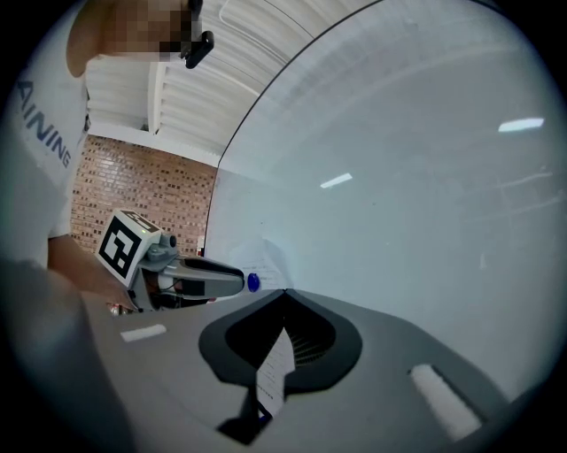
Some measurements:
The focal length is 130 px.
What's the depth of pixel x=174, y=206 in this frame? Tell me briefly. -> I'd estimate 1431mm.
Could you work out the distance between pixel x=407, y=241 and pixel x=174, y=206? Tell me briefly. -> Somewhere around 2034mm.
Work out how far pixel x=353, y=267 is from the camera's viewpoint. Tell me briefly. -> It's about 92mm away.
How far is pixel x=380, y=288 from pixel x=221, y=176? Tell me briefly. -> Just about 715mm.
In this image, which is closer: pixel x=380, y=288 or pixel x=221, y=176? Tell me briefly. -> That would be pixel x=380, y=288.
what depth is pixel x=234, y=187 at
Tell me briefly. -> It's roughly 370mm from the lens.
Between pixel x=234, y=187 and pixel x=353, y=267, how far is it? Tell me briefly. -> Approximately 370mm.
